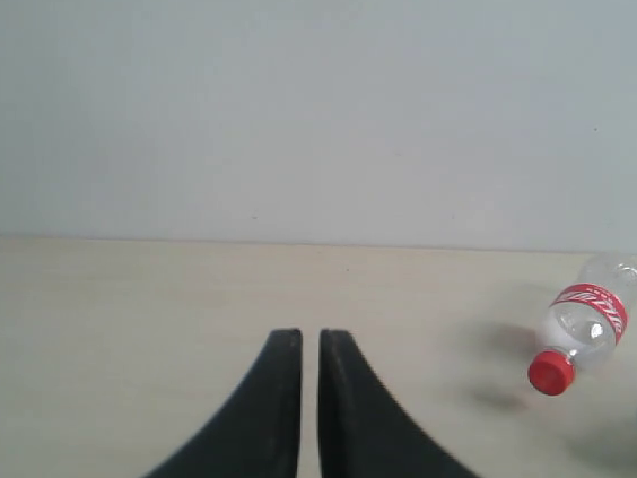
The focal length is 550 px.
Input: I want to know how far the surface at (x=234, y=428) is from the camera. (Unit: mm)
Output: 79mm
Input: Calculate the distance from the surface at (x=234, y=428) to the surface at (x=583, y=399). (Unit: mm)
Output: 463mm
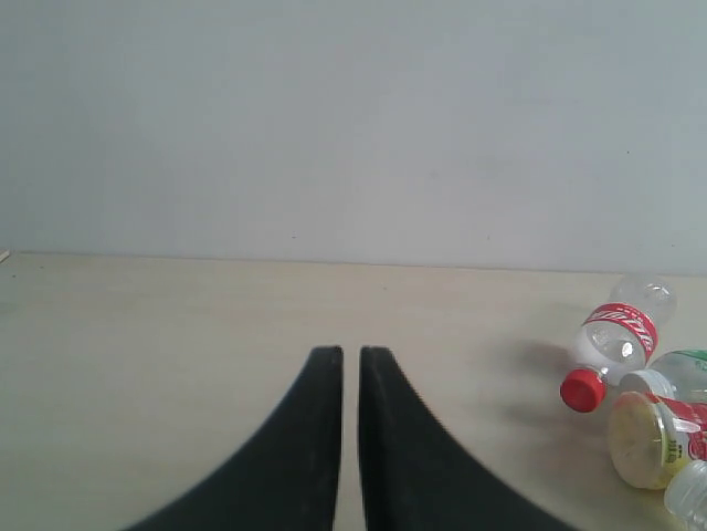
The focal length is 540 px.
Input: I want to know how far the surface at (x=531, y=299) is from the camera. (Unit: mm)
Output: 647mm
Input: Calculate the distance from the surface at (x=108, y=133) to the surface at (x=565, y=496). (Unit: mm)
Output: 569mm
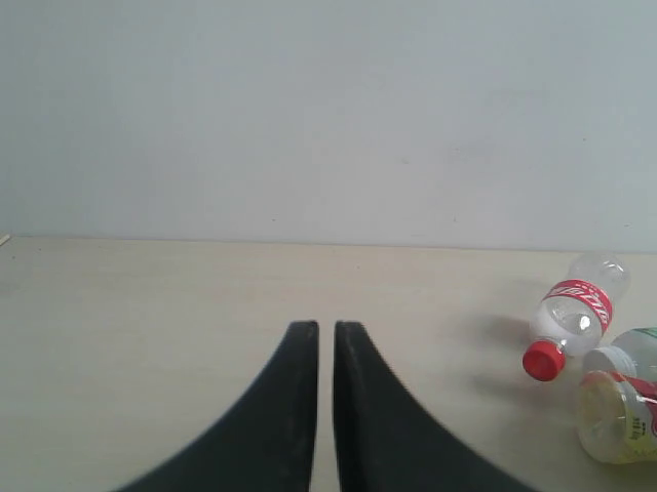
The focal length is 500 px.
Input: I want to know how far the surface at (x=223, y=349) is from the camera. (Unit: mm)
Output: 487mm
Input: Calculate the distance from the surface at (x=477, y=45) to the surface at (x=85, y=278). (Unit: mm)
Output: 529mm
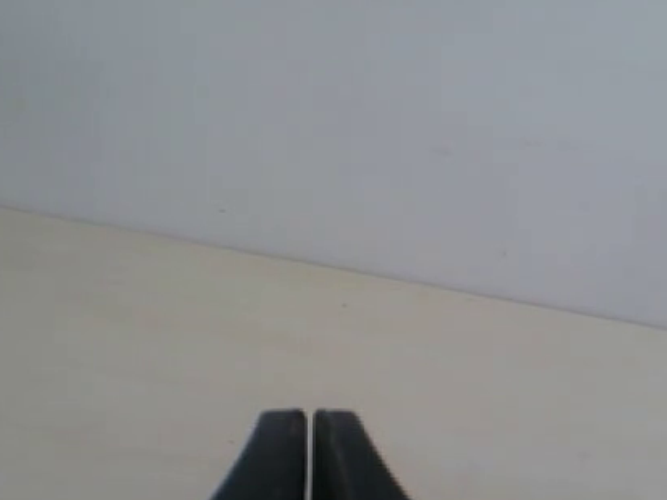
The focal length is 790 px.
Input: I want to know how far the surface at (x=508, y=134) is from the camera. (Unit: mm)
Output: 637mm
Input: Calculate the distance from the surface at (x=508, y=134) to the surface at (x=260, y=221). (Unit: mm)
Output: 217mm
